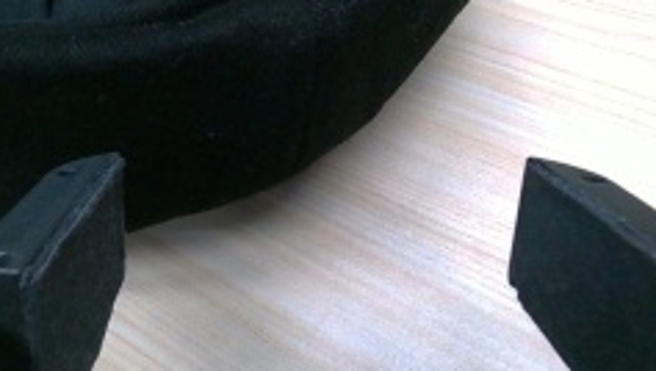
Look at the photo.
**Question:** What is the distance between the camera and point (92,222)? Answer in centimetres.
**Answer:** 7.7cm

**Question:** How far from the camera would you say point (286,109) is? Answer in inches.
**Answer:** 5.4in

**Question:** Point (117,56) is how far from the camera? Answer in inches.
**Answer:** 4.5in

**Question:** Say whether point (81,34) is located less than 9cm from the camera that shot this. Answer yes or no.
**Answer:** no

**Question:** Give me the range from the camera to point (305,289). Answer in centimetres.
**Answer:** 16.0cm

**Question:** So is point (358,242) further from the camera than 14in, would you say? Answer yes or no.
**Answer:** no

